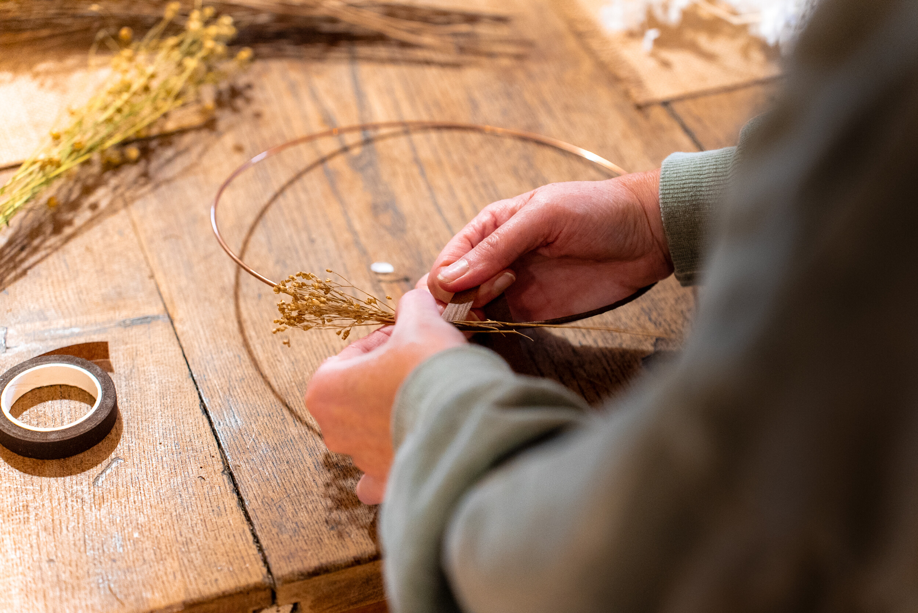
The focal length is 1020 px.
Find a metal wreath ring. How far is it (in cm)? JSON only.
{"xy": [408, 129], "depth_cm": 68.7}
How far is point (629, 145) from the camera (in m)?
0.69
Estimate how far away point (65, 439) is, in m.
0.49
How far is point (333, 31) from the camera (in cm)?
75.7
